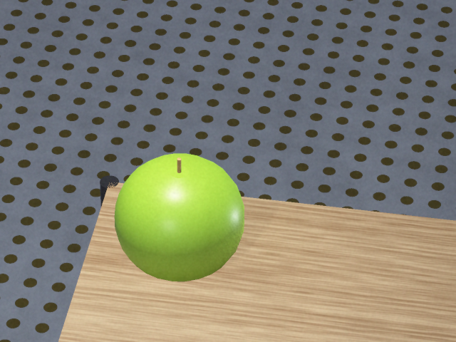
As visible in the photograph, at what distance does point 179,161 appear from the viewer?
113.9cm

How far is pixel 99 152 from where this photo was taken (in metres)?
3.287

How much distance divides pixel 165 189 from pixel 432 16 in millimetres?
2522

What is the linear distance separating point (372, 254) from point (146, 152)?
2103 mm

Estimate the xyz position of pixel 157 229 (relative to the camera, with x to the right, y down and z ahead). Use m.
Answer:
(-0.042, 0.035, 1.132)

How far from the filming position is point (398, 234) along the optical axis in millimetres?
1215

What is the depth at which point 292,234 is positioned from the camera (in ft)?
3.985

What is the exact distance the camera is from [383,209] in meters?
3.178

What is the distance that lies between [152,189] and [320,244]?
0.130m

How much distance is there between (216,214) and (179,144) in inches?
85.42

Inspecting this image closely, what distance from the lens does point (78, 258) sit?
3.081 m

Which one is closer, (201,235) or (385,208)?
(201,235)

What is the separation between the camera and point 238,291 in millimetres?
1174

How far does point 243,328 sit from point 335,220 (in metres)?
0.116

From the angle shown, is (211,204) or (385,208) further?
(385,208)

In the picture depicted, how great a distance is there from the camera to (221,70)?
3.469m

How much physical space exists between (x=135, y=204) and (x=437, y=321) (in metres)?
0.198

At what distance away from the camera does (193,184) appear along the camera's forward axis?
3.737ft

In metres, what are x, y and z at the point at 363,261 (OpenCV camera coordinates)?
(0.086, 0.058, 1.195)

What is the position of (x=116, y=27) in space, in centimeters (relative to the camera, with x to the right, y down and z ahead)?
(-21.1, -27.2, 356.7)

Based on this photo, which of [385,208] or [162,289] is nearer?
[162,289]
